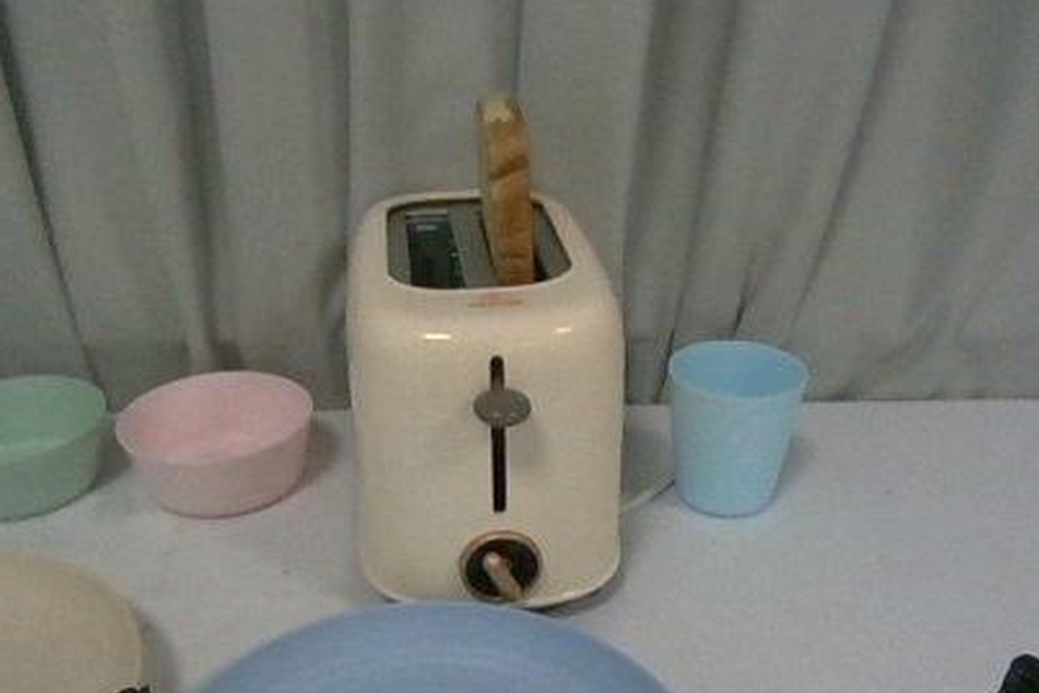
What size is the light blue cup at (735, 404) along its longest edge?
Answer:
~4 inches.
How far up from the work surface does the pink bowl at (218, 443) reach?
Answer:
~2 inches.
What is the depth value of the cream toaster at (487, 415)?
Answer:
~17 inches.
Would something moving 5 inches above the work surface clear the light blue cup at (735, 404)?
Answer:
Yep.
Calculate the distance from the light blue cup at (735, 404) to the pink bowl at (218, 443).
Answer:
~13 inches.
